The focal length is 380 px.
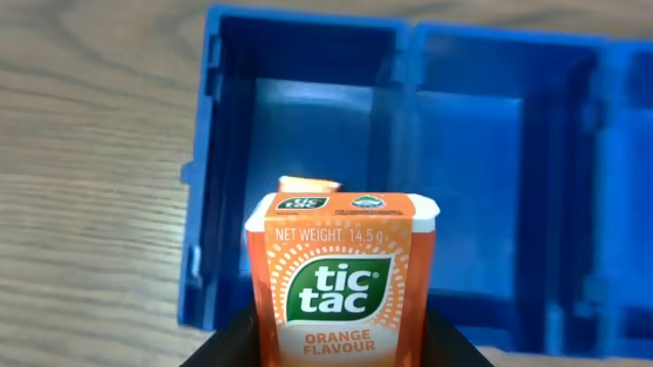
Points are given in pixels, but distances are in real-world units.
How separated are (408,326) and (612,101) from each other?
0.629 feet

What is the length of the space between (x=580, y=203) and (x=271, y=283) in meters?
0.195

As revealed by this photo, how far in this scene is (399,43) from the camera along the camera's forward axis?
198 mm

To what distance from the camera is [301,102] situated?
270 millimetres

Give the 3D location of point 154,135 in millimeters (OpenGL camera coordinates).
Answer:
(-121, 34, -269)

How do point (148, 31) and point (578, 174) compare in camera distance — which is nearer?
point (578, 174)

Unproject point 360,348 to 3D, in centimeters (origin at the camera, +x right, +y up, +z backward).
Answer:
(0.7, -3.3, -7.6)

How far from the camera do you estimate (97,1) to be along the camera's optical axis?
27.7 centimetres

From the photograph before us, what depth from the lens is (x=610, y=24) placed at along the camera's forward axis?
0.282 m

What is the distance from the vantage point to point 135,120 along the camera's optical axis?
0.269m

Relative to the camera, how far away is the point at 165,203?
26.4cm

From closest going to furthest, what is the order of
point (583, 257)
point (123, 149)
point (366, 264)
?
point (366, 264), point (583, 257), point (123, 149)

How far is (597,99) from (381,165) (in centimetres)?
11.9

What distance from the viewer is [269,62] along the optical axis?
0.244 m

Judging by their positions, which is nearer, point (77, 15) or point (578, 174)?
point (578, 174)

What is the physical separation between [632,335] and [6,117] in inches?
17.52

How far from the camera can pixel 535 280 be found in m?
0.233

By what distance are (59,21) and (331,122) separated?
0.690ft

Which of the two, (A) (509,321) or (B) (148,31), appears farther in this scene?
(B) (148,31)

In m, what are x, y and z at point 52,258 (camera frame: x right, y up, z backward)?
(-0.187, -0.051, -0.260)

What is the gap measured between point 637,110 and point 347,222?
12.15 inches

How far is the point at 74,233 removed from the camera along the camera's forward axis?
0.858 feet

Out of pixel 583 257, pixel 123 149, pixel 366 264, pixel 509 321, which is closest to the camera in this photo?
pixel 366 264
